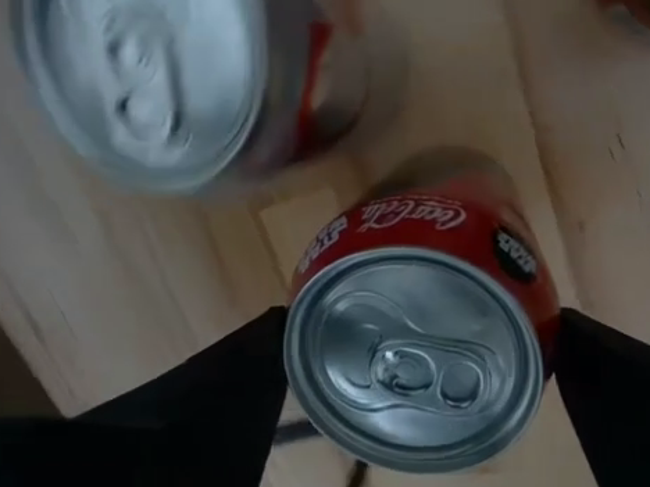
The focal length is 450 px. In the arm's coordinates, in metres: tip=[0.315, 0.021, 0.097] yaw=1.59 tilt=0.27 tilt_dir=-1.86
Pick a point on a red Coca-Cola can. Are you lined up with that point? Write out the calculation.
Red Coca-Cola can: pixel (414, 347)
Where the gripper would land: (423, 331)
Gap right in the image ≈ 0.002 m
Gap up in the image ≈ 0.006 m, after correcting for the viewing angle (in raw pixels, the point is below the landing spot)
Image right, in the arm's axes = (cos(yaw), sin(yaw)) = (cos(1.59), sin(1.59)) = (-0.019, 1.000)
Image up, in the arm's axes = (-sin(yaw), cos(yaw)) = (-1.000, -0.019)
Move = gap right × image right + gap up × image up = 0.002 × (-0.019, 1.000) + 0.006 × (-1.000, -0.019) = (-0.006, 0.002) m
Target = tip + move = (0.315, 0.021) + (-0.006, 0.002) = (0.309, 0.023) m
Distance to move = √((-0.006)² + 0.002²) = 0.006 m
Lined up (within 0.02 m)? 0.006 < 0.02, so yes
